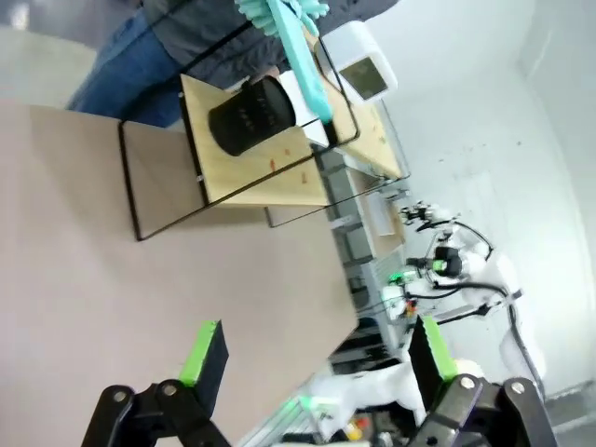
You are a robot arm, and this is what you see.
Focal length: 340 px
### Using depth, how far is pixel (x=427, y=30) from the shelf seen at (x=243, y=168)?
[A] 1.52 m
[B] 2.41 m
[B]

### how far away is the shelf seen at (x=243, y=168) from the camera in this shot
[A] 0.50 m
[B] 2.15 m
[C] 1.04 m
[A]

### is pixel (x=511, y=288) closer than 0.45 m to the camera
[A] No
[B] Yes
[A]

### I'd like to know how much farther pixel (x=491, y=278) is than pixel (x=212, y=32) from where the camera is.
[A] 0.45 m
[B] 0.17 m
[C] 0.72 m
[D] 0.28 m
[D]

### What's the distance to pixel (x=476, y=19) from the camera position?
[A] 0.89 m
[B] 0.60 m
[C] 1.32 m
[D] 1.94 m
[D]

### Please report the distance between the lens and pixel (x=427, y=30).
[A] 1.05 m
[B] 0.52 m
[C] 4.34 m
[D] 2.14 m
[D]

